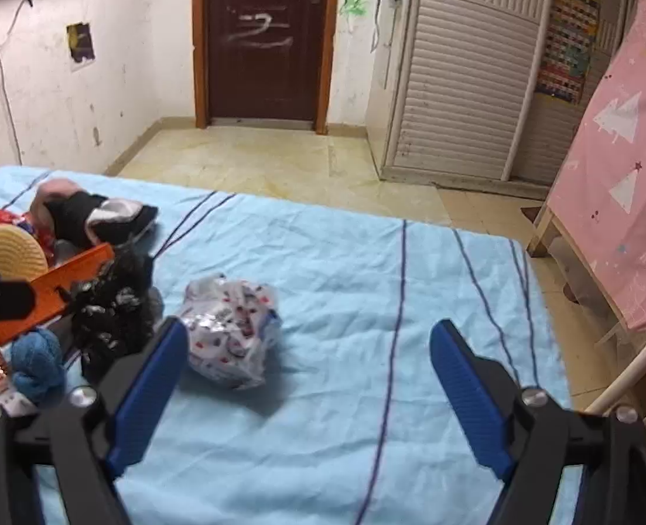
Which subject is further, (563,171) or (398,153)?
(398,153)

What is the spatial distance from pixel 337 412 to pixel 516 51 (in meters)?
1.928

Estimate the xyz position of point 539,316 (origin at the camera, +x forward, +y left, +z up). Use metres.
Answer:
(0.217, -0.151, -0.040)

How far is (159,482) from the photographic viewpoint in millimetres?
123

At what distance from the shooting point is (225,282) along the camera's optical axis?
0.182 m

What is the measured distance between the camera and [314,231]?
262mm

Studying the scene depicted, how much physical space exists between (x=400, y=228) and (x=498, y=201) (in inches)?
73.88

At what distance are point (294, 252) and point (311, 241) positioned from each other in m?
0.017

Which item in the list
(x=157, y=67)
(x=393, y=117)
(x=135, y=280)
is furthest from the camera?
(x=157, y=67)

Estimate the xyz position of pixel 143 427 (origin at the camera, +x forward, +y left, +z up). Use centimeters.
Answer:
(7.7, 4.5, -4.3)

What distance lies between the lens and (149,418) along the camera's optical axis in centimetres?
8.1

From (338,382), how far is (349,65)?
228.1cm

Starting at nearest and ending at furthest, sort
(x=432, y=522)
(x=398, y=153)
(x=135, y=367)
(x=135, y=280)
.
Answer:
(x=135, y=367) < (x=432, y=522) < (x=135, y=280) < (x=398, y=153)

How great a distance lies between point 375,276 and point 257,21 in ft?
7.442

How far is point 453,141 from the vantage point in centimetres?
175.2

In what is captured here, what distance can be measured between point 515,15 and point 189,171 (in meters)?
1.911

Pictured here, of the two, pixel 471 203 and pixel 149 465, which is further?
pixel 471 203

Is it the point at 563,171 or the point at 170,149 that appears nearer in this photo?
the point at 563,171

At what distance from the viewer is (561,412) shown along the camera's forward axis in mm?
68

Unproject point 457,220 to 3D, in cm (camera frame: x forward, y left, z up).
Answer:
(169.5, -66.9, 19.9)

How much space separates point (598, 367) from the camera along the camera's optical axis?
3.397ft

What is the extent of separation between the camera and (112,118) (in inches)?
63.09

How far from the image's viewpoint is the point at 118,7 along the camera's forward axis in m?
1.333
